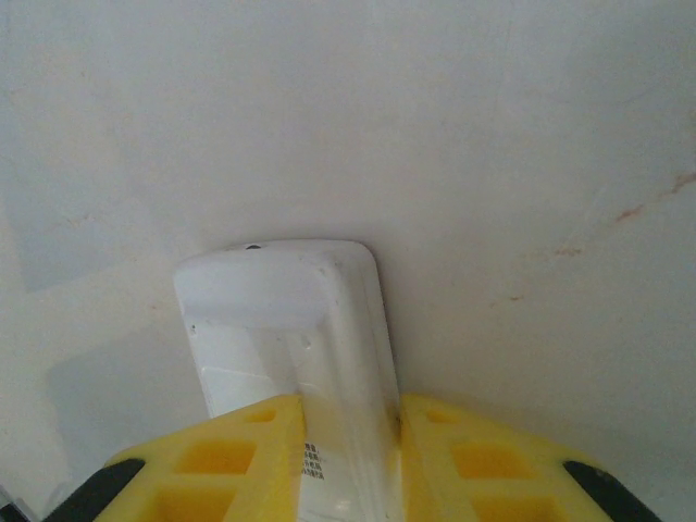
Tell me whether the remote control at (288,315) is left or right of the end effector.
Left.
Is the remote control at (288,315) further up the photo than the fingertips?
Yes.
